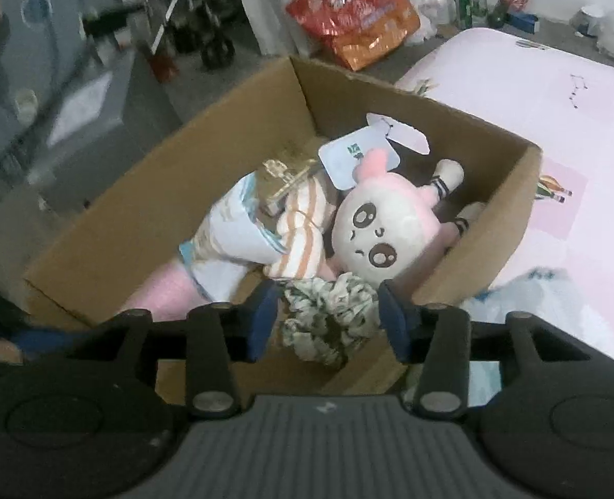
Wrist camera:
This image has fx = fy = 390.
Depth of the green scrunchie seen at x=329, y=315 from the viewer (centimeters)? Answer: 29.6 centimeters
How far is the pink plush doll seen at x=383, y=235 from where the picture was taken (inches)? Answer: 11.4 inches
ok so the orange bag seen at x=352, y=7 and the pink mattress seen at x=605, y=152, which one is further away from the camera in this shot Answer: the orange bag
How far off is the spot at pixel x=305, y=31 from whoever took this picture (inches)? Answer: 56.3 inches
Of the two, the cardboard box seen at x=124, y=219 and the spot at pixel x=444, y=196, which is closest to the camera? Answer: the spot at pixel x=444, y=196
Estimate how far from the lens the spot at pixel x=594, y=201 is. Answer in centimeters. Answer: 32.4 centimeters
